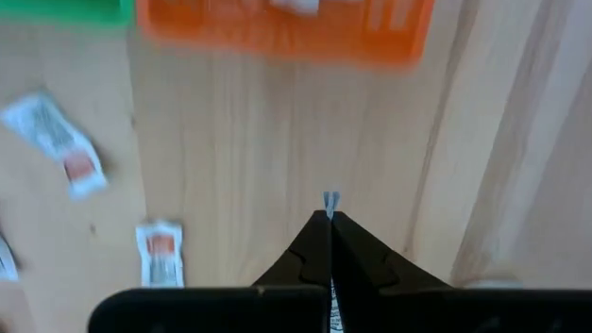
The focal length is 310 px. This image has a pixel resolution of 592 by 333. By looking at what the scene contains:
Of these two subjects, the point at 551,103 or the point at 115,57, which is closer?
the point at 115,57

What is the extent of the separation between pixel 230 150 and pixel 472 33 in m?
0.16

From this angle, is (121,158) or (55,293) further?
(55,293)

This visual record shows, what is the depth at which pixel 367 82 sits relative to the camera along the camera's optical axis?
0.18m

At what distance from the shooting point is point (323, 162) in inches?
7.85

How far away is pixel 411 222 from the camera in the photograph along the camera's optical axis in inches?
8.75

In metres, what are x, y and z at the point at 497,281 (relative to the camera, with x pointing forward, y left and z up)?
(0.251, -0.169, -0.097)

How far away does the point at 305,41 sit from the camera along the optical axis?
136mm

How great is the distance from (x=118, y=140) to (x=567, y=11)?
275 mm

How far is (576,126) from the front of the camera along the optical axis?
0.20 meters

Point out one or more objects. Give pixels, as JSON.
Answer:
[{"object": "thin packet", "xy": [330, 200]}]

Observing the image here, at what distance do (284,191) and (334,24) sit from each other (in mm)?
107

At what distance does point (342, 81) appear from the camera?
18.0cm

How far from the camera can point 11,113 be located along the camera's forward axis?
0.17 meters

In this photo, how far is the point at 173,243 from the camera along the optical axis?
0.21 meters

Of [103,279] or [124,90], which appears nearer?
[124,90]

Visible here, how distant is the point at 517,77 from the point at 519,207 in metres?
0.10

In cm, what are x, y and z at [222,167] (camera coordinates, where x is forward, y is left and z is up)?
(19.6, 4.7, -0.1)
